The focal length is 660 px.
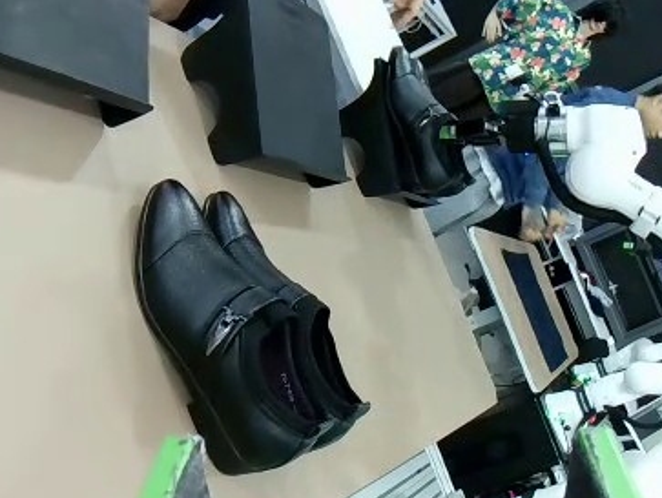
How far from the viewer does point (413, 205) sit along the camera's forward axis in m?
1.306

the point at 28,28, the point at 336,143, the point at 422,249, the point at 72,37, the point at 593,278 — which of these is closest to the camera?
the point at 28,28

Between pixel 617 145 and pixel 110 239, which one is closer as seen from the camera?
pixel 110 239

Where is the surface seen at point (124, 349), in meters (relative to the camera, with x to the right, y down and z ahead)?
(-0.164, 0.078, 0.504)

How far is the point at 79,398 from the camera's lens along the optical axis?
444mm

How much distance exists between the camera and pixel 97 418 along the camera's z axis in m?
0.450

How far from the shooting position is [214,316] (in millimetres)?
523

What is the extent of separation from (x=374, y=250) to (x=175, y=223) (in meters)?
0.515

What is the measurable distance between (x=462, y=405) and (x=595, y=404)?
1.187 meters

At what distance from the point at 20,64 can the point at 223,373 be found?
28.1cm

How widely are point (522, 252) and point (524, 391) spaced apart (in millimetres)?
768

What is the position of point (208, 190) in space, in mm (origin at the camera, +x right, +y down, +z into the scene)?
(-133, -63, 708)

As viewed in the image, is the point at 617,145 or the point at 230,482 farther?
the point at 617,145

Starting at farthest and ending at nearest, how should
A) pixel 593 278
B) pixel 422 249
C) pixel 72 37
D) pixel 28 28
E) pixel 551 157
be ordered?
pixel 593 278 → pixel 422 249 → pixel 551 157 → pixel 72 37 → pixel 28 28

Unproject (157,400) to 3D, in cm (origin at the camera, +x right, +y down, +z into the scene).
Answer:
(-14.0, 12.0, 51.0)

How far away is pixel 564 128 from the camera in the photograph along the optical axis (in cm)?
101.1

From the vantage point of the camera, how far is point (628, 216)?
926 millimetres

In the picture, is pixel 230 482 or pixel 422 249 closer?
pixel 230 482

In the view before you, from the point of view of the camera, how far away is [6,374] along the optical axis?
15.67 inches

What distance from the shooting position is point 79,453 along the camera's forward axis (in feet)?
1.380

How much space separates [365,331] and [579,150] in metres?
0.441

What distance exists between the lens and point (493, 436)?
2.143 meters

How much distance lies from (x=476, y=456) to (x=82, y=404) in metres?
1.947
